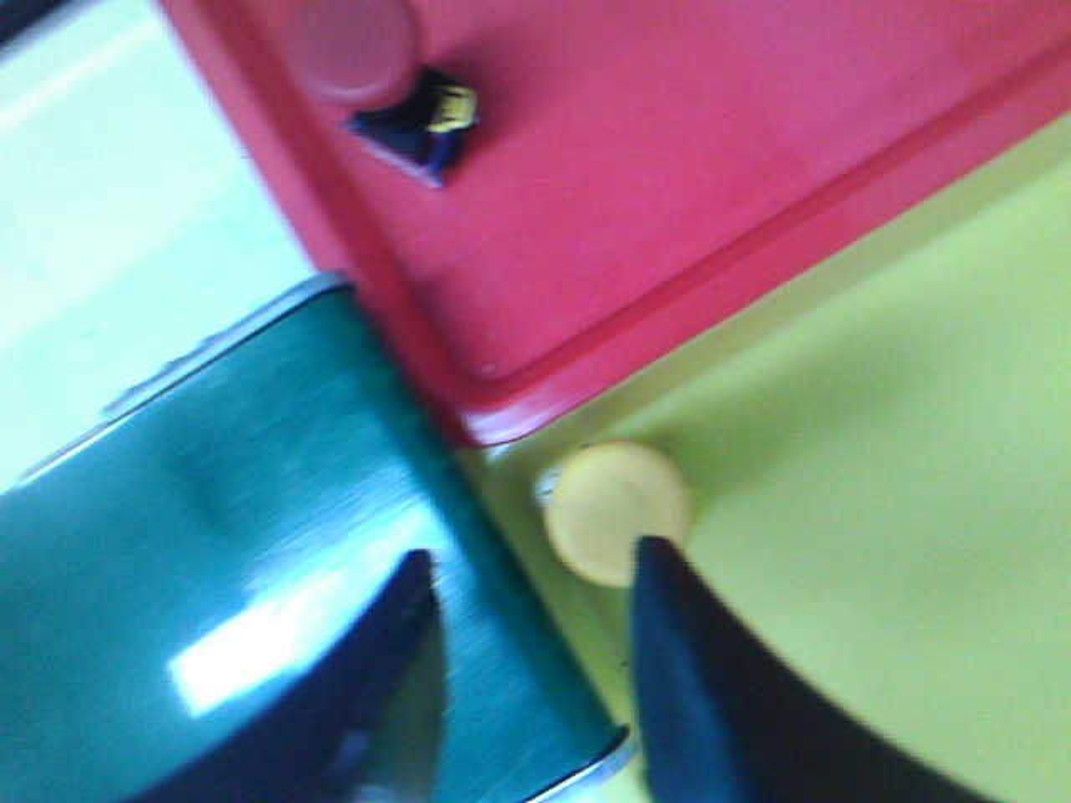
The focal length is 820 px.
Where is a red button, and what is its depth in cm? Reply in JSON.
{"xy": [355, 49], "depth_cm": 22.8}
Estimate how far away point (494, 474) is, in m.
0.281
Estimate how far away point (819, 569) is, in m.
0.280
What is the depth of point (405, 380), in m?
0.241
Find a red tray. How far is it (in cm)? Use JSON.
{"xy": [675, 154], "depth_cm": 29.4}
